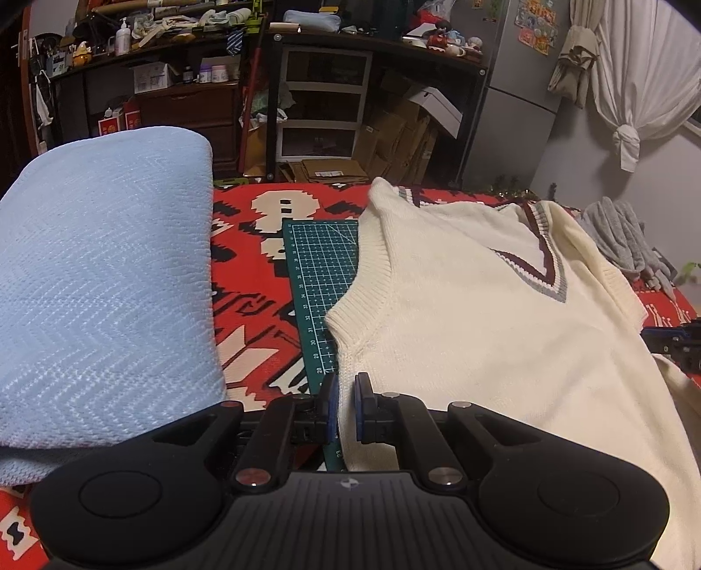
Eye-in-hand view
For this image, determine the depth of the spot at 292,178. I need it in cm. Its depth is about 142.0 cm.
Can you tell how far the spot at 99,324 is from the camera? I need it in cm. That's 10.1 cm.
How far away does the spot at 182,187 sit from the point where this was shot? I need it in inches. Estimated at 7.5 in.
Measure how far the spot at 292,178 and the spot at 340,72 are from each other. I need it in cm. About 62.9 cm, straight-line.
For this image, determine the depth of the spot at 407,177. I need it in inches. 61.4 in or so.
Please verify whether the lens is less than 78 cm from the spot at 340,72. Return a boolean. False
